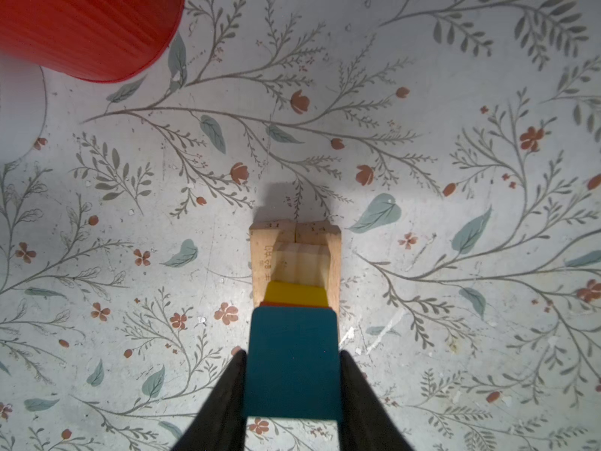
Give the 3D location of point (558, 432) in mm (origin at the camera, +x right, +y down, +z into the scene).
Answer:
(195, 146, 201)

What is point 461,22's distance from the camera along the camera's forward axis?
13.6 centimetres

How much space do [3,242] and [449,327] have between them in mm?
316

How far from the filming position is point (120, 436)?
0.210 m

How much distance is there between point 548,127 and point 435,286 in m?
0.108

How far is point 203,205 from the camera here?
0.532 feet

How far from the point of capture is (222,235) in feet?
0.547

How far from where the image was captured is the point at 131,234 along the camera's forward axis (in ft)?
0.549

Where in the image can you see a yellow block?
(294, 293)

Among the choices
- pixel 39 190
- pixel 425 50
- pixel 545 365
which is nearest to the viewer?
pixel 425 50

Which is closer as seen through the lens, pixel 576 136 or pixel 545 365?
pixel 576 136

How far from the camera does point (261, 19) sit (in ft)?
0.448

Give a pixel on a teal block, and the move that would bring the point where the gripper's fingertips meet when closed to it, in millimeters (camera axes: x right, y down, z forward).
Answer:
(292,335), offset (1, -14, -10)

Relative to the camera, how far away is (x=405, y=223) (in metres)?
0.163

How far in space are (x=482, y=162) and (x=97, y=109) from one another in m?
0.234

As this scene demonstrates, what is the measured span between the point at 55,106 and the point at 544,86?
0.286m

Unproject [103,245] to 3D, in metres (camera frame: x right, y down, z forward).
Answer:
(-0.135, 0.013, 0.169)

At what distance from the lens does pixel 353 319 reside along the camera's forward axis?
0.181 m

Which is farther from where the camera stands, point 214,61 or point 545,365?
point 545,365
